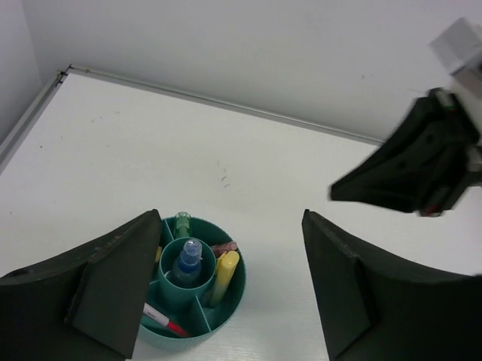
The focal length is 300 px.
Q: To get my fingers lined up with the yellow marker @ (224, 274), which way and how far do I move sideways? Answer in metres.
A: Left: 0.015 metres
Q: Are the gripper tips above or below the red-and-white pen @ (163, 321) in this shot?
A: Above
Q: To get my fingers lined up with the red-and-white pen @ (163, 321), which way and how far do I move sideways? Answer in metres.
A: Left: 0.084 metres
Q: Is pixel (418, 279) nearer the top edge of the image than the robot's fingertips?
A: No
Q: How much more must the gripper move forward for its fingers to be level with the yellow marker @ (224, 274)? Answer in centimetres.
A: 4.8 centimetres
